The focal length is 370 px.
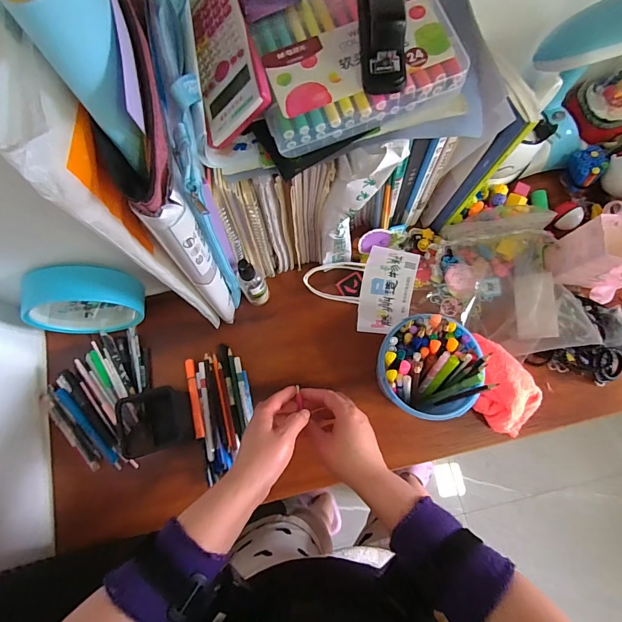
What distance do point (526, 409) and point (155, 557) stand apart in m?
0.505

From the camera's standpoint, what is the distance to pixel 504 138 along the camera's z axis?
42.7 centimetres

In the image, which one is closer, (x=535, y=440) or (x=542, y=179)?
(x=542, y=179)

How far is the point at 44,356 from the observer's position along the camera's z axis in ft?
2.018

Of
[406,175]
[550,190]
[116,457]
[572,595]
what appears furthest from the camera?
[572,595]

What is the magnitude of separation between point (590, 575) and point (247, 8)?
64.33 inches

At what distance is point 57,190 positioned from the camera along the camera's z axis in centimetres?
24.5

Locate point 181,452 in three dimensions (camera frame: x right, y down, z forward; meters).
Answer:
(-0.194, 0.212, 0.556)

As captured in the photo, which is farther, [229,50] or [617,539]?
[617,539]

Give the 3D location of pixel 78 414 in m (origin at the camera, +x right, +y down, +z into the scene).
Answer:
(-0.355, 0.159, 0.571)

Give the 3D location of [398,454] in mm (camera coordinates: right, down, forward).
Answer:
(135, 221, 561)

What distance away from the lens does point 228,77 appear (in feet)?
1.173

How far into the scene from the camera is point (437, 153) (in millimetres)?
453

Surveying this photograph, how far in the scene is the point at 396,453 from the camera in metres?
0.560

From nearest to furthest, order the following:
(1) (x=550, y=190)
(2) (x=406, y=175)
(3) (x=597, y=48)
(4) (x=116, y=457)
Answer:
(3) (x=597, y=48)
(2) (x=406, y=175)
(4) (x=116, y=457)
(1) (x=550, y=190)

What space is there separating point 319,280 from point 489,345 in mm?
286

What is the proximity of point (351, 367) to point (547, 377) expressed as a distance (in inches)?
12.52

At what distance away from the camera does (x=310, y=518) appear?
32.45 inches

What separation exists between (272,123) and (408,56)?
13.6 centimetres

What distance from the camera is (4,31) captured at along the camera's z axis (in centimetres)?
22.1

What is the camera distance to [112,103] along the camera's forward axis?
247mm

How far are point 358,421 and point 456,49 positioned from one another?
1.268 ft

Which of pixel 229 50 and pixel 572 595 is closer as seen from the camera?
pixel 229 50
